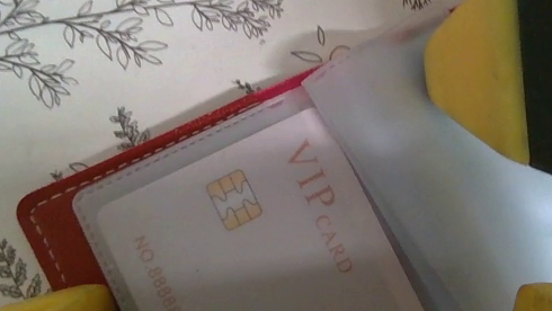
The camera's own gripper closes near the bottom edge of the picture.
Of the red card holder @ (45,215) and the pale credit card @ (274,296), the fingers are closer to the pale credit card.
